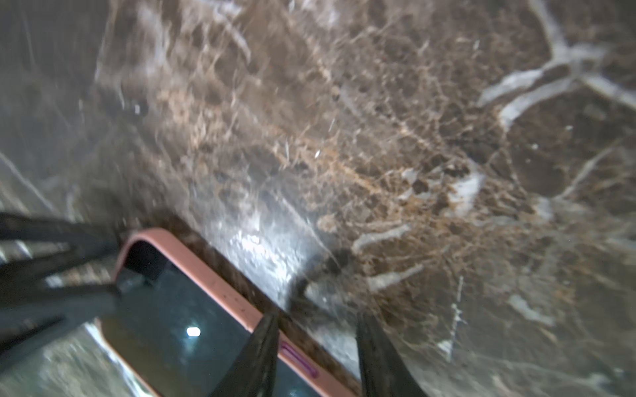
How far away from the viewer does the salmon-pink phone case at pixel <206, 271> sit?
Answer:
Somewhere near 10.7cm.
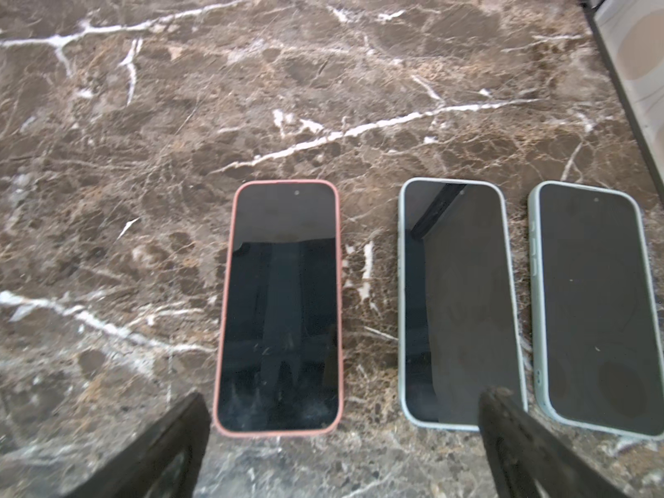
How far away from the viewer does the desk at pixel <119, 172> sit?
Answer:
Somewhere near 21.7cm.
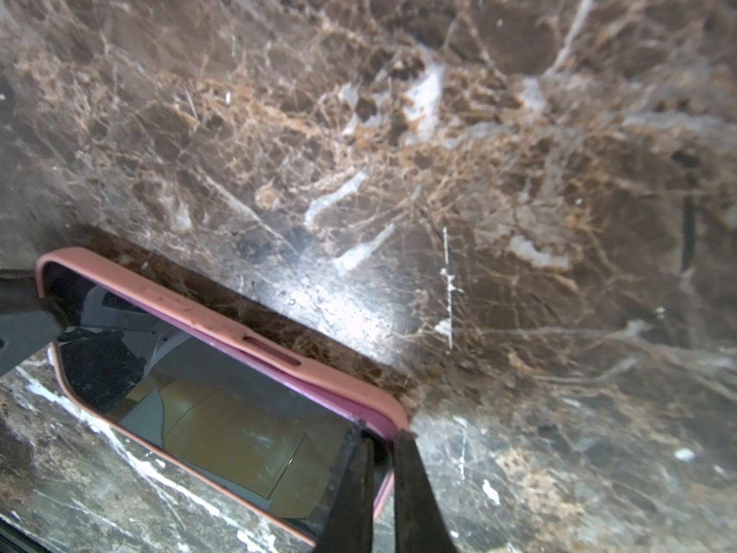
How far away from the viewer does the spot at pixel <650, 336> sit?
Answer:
Somewhere near 7.6cm.
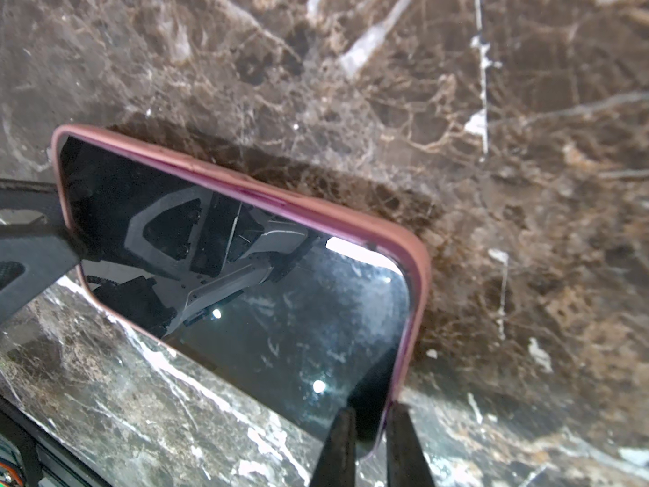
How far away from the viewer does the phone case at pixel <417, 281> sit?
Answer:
Somewhere near 7.7cm.
